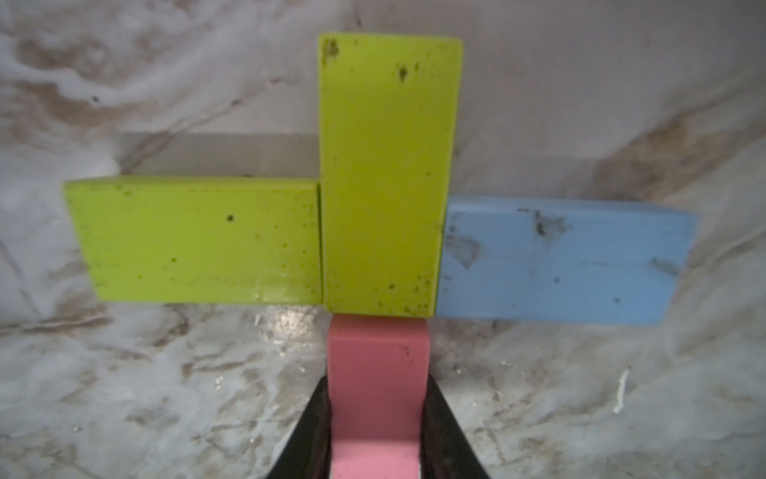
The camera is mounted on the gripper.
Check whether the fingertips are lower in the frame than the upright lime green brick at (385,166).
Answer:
Yes.
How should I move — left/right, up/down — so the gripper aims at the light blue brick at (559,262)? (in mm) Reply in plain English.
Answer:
Shift 44 millimeters right and 53 millimeters up.
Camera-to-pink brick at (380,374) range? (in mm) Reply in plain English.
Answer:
Roughly 73 millimeters.
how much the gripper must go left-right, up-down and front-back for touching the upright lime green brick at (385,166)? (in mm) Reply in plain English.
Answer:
It needs 1 millimeter right, 74 millimeters up and 3 millimeters back.
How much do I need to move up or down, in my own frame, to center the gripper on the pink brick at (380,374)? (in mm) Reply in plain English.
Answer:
A correction of 24 millimeters up.
